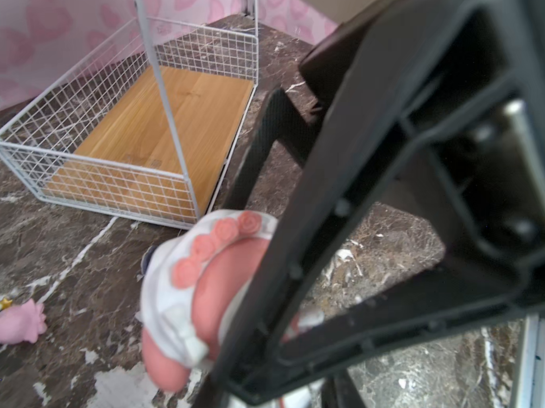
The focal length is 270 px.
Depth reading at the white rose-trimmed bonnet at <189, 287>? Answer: 6.8cm.
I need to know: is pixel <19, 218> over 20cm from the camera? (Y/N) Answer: Y.
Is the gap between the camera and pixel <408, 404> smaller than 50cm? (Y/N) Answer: Y.
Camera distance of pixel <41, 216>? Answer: 30.8cm.
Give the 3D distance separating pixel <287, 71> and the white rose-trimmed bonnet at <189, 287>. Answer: 53.6cm.
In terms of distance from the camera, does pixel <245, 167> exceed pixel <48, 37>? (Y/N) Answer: N.
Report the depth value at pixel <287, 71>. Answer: 53.2cm.
